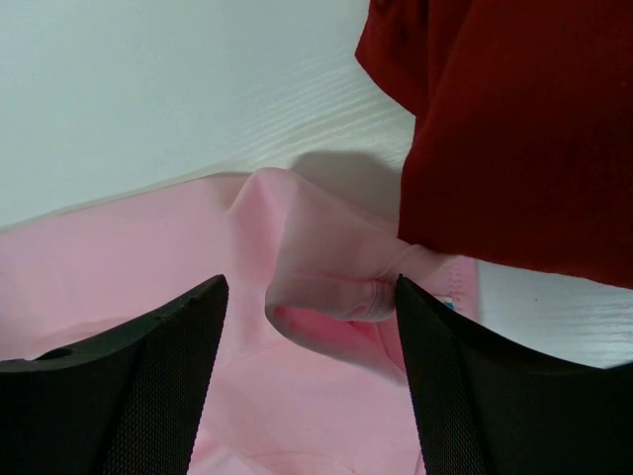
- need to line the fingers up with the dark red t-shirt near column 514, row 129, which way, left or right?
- Right.
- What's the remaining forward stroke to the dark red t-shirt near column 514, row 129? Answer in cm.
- Roughly 2.7 cm.
